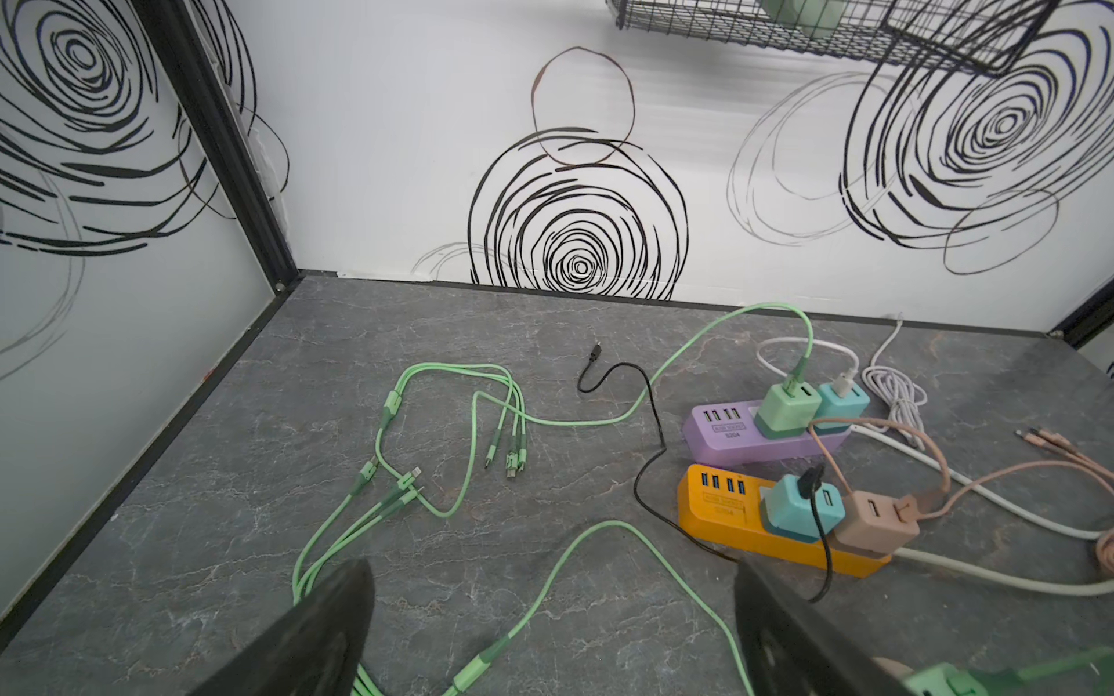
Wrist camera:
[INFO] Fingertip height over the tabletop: 22.8 cm
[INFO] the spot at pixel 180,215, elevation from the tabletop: 10.4 cm
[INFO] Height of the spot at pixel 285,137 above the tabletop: 14.7 cm
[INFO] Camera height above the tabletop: 32.9 cm
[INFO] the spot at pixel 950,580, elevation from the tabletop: 0.0 cm
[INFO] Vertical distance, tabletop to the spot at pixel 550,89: 22.3 cm
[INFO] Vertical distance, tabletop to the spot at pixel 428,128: 17.2 cm
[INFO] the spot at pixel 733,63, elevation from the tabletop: 26.3 cm
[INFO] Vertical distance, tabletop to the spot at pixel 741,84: 24.5 cm
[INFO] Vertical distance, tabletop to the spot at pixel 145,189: 13.8 cm
